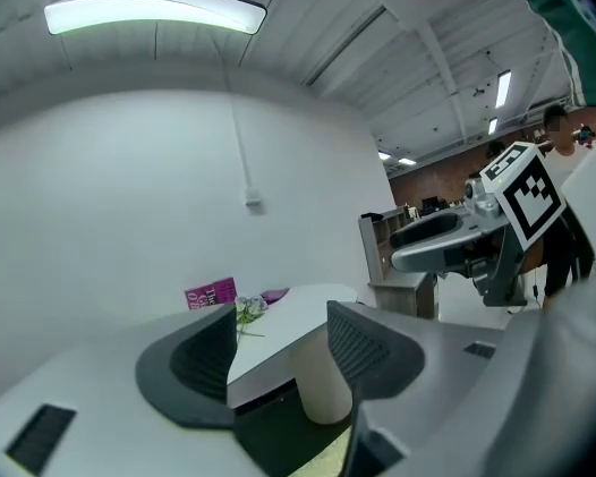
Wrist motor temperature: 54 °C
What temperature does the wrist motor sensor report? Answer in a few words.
54 °C

What's the depth of the point at (399,306) in this frame? Tell me briefly.
Approximately 1346 millimetres.

So is the point at (132,203) further from the camera than 400 millimetres, would you say?
Yep.

Can you tell me whether the point at (365,352) or the table seen at (289,323) is closer to the camera? Tell me briefly.
The point at (365,352), I think.

When you look at this picture and think about how far things are from the camera, which would you say is nearer, the point at (375,163) or the point at (255,348)? Tell me briefly.
The point at (255,348) is nearer.

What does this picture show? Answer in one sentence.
A wrist-camera view shows gripper fingers in front of a white table holding a flower and a magenta item with lettering, with a white wall behind and another gripper bearing a black-and-white marker on the right.

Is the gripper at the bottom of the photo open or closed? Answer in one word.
Open

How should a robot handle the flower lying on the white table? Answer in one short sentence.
Grip it gently by the stem so the petals are not crushed.

